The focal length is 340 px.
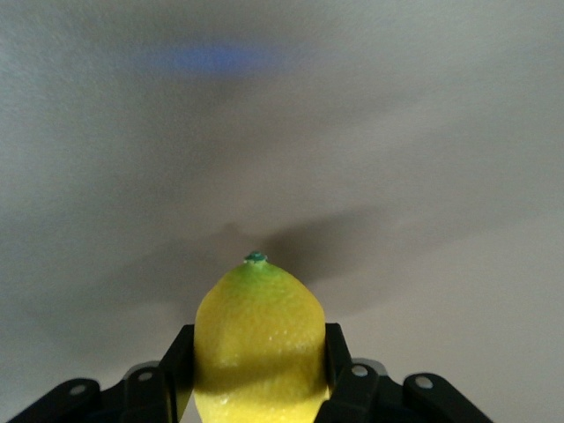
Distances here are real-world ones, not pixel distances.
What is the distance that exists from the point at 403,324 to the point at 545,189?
0.115 metres

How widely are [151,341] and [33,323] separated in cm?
6.9

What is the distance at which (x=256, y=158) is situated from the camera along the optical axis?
0.507 ft

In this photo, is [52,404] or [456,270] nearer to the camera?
[52,404]

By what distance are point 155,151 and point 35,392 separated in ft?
0.708

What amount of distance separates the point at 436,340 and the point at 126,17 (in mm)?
257

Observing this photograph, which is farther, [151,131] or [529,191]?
[529,191]

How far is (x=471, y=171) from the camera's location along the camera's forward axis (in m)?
0.166

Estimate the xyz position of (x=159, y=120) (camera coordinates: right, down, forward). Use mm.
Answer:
(-52, -39, 143)

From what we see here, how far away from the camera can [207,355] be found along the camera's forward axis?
12.5 centimetres

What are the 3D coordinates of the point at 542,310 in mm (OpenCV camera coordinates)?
(174, 66, 228)

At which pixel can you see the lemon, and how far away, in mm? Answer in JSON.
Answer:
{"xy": [259, 343], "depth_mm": 120}

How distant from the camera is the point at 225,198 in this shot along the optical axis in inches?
6.49

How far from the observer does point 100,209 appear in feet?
0.537

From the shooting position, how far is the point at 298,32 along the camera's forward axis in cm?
12.8

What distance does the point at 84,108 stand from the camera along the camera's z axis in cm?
13.8

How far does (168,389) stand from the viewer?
11.4 cm

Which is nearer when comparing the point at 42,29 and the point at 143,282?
the point at 42,29
